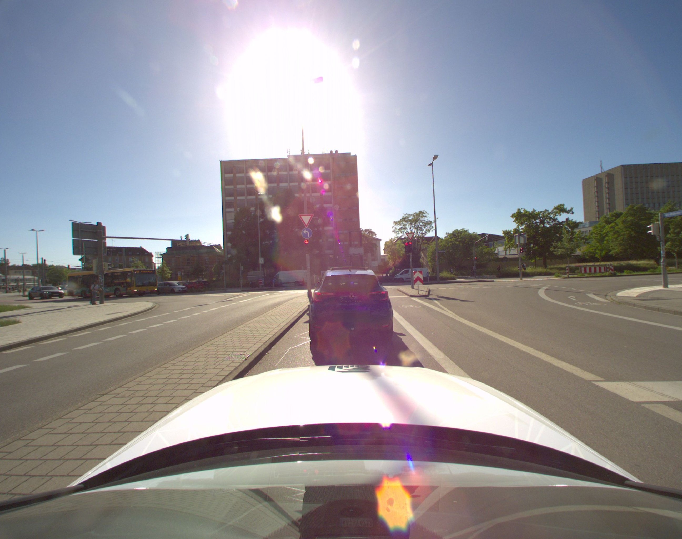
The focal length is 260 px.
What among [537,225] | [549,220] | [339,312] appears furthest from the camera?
[549,220]

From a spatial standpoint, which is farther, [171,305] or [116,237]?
[116,237]

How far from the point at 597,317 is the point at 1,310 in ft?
100

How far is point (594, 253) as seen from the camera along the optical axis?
5444cm

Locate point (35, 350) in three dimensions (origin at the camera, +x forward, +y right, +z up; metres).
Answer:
(5.97, -7.26, -1.91)

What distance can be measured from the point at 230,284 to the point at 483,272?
45.8 meters

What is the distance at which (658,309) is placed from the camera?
8097 millimetres

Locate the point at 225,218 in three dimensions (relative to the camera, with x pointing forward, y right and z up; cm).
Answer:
(7990, -3765, 1518)

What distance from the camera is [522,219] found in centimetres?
4656

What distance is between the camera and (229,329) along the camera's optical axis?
22.6 ft

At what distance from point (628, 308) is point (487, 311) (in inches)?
180

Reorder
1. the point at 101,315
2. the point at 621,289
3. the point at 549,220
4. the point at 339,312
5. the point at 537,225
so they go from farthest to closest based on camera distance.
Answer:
the point at 549,220 → the point at 537,225 → the point at 621,289 → the point at 101,315 → the point at 339,312

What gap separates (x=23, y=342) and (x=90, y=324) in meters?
2.21

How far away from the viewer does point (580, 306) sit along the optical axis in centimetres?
914

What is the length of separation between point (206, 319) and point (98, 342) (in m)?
2.69

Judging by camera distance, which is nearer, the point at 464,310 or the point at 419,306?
the point at 464,310

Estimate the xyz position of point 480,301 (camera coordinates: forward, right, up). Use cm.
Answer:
(1112, 586, -144)

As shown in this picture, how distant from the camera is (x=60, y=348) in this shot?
6.05m

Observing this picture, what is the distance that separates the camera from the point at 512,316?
25.5ft

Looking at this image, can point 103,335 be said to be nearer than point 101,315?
Yes

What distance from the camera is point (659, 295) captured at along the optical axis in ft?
33.9

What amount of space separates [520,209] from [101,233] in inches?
2252

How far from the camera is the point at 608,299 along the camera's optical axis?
34.2ft
